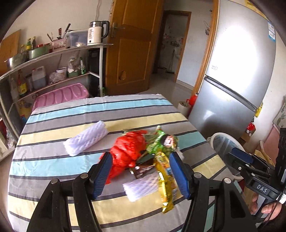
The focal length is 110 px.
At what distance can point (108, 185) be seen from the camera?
0.563 ft

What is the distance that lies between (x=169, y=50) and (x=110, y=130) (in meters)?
3.702

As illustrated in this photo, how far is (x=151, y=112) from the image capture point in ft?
1.217

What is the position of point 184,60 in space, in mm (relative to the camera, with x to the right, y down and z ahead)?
(983, -1486, 2065)

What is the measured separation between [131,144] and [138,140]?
18mm

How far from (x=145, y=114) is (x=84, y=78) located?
1129 mm

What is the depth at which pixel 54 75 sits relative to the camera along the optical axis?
75.8 centimetres

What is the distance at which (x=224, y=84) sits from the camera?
555mm

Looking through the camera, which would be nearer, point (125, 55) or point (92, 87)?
point (125, 55)

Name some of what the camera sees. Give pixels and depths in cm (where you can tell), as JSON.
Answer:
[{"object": "green snack wrapper", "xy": [159, 142], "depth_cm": 21.6}, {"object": "bin", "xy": [225, 142], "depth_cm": 41.8}, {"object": "striped tablecloth", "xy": [54, 160], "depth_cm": 17.7}, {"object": "wooden door", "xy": [132, 44], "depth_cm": 104.6}, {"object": "silver fridge", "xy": [241, 80]}, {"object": "crumpled red plastic bag", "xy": [128, 150], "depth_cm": 17.2}]

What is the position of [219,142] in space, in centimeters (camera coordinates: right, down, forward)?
(36.9, 8.5, 42.7)

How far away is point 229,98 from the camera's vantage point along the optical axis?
562 millimetres

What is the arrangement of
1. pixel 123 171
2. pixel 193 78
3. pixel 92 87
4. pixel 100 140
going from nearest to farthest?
pixel 123 171, pixel 100 140, pixel 92 87, pixel 193 78

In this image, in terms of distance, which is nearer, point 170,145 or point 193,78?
point 170,145

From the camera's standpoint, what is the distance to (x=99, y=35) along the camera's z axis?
0.632 meters

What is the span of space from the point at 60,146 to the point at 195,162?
0.330m

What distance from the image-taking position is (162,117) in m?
0.354

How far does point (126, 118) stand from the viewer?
32.8cm
